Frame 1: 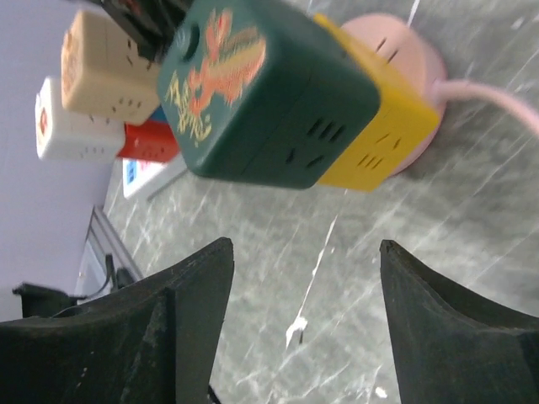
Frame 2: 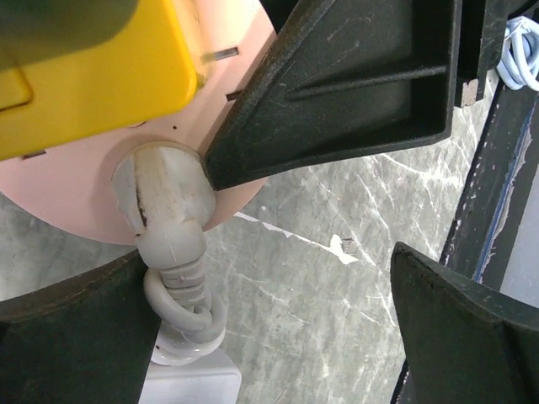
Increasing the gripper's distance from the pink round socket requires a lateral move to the right.
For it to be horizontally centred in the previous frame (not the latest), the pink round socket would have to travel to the left.
